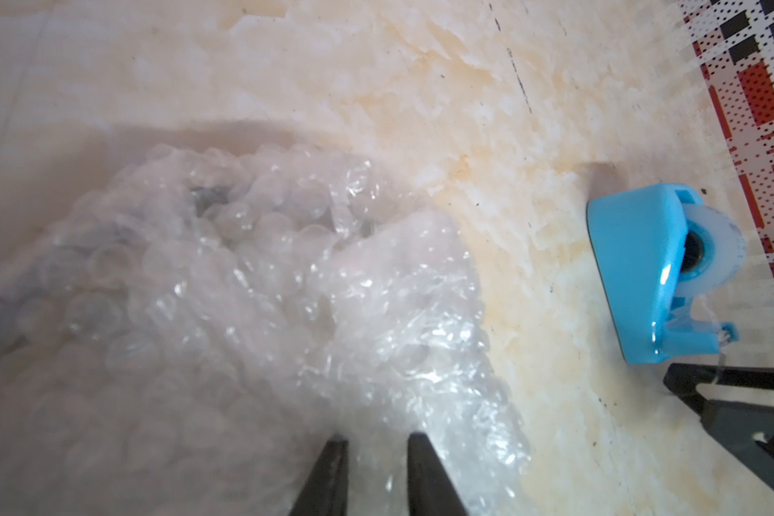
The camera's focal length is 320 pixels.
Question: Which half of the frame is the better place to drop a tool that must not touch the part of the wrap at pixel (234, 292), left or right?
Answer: right

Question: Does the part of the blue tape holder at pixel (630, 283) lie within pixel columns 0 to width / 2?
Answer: no

